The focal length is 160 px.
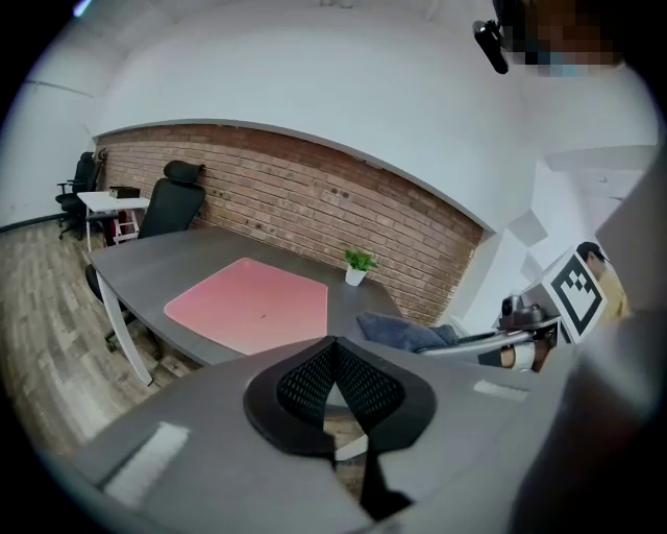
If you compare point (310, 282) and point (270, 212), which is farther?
point (270, 212)

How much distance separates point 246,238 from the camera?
903 mm

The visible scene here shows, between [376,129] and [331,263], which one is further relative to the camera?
[331,263]

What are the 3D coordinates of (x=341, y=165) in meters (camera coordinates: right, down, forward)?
(0.033, -0.581, 0.844)

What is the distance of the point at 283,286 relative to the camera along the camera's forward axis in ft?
1.860

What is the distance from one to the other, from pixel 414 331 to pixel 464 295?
4.070 ft

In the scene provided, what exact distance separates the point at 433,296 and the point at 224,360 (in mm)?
1283

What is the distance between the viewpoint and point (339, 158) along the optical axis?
2.728 feet

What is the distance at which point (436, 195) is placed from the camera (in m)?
0.837

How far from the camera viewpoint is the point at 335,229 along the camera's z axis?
0.947 m

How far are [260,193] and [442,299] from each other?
1.525 m

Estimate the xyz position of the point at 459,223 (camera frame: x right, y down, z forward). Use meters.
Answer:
(0.879, -0.281, 0.935)

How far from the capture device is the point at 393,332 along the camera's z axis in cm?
15.1

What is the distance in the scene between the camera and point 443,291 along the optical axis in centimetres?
107.3

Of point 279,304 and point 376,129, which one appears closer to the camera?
point 279,304

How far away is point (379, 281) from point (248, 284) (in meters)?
0.811

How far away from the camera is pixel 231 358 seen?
246 mm
